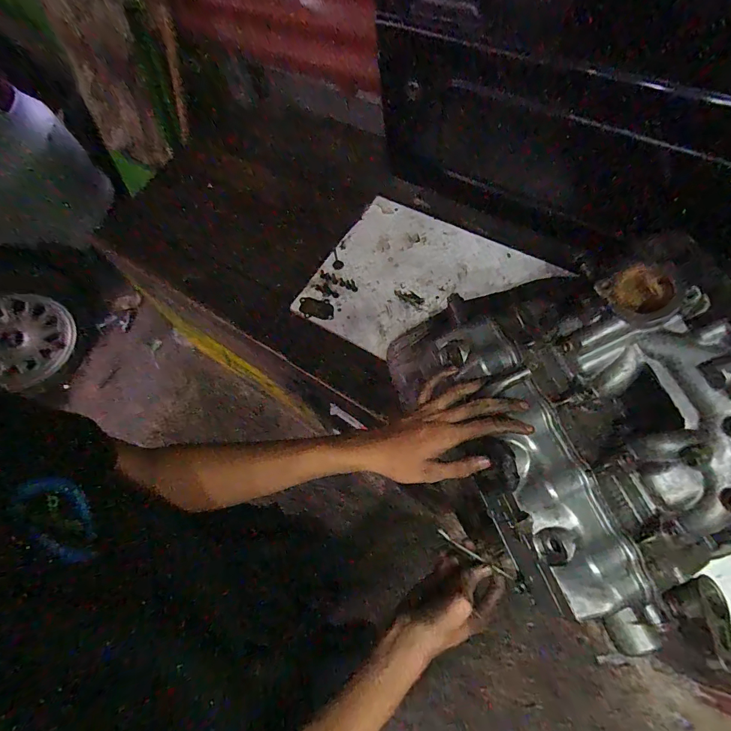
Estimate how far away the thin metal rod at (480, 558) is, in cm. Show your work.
Edges: (439, 535), (514, 577)
Actual span ≈ 9.8 cm
Span in pixels = √((514 − 439)² + (577 − 535)²) = 86 px
Focal length ≈ 400 px
Distance = focal length × actual span ÷ span in pixels = 400 × 9.8 ÷ 86 = 45.6 cm
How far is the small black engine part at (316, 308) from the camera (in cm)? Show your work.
Edges: (299, 306), (333, 312)
Actual span ≈ 7.3 cm
Span in pixels = √((333 − 299)² + (312 − 306)²) = 35 px
Distance = focal length × actual span ÷ span in pixels = 400 × 7.3 ÷ 35 = 83.4 cm
